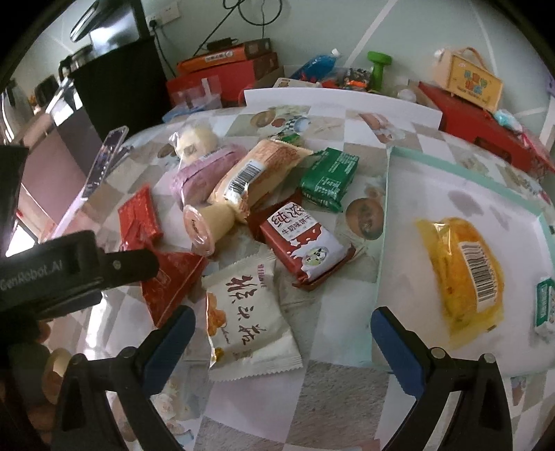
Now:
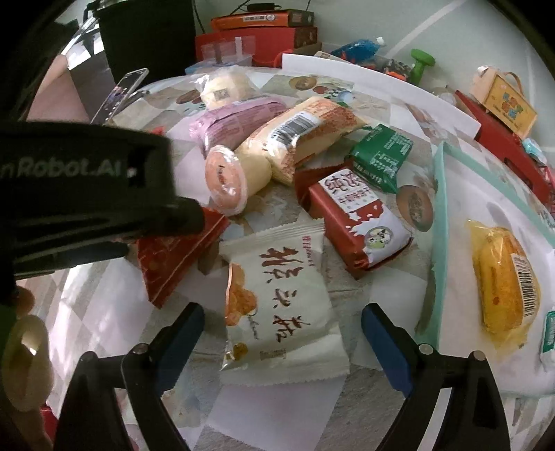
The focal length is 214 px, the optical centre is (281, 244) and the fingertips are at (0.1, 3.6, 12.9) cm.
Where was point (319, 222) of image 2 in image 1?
[270, 252]
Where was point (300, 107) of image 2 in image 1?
[250, 154]
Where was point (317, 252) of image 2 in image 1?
[269, 275]
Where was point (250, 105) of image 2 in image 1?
[212, 159]
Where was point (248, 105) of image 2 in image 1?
[210, 160]
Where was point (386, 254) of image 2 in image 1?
[323, 268]
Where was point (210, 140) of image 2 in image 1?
[185, 196]
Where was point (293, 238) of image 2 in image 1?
[251, 267]
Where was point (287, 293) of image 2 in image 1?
[247, 308]
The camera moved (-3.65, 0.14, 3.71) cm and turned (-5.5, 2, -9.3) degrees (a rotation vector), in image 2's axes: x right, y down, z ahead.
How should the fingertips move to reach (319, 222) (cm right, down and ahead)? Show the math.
Match in image 1: (270, 252)
Lens distortion: small
Without the rotation = (270, 252) rotated by (5.5, -2, 9.3) degrees = (263, 229)
Parallax in x = 263 − 319 = -56 px
Pixels from centre = 263 − 281 = -18 px
Depth = (focal length × move right − pixels from centre × move ahead) ÷ parallax = (214 × (-3.65) − (-18) × 3.71) ÷ (-56) = (-781.1 − (-66.78)) ÷ (-56) = -714.32 ÷ (-56) = 12.8 cm
Right of the camera = (x − centre x) × depth ÷ focal length = (319 − 281) × 12.8 ÷ 214 = 2.3 cm
Down from the camera = (y − centre y) × depth ÷ focal length = (222 − 244) × 12.8 ÷ 214 = -1.3 cm
From the fingertips = (right, down, depth) − fingertips = (2.3, -1.3, 12.8) − (0.1, 3.6, 12.9) = (2.2, -4.9, -0.1) cm
Would closing now pinch that exact spot? no
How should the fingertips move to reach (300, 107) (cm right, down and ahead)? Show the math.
Match in image 1: (250, 154)
Lens distortion: too large to triangulate
Depth ≈ 14.7 cm
Right of the camera ≈ 1.6 cm
Down from the camera ≈ -11.2 cm
From the fingertips = (right, down, depth) − fingertips = (1.6, -11.2, 14.7) − (0.1, 3.6, 12.9) = (1.5, -14.8, 1.8) cm
Would closing now pinch that exact spot? no
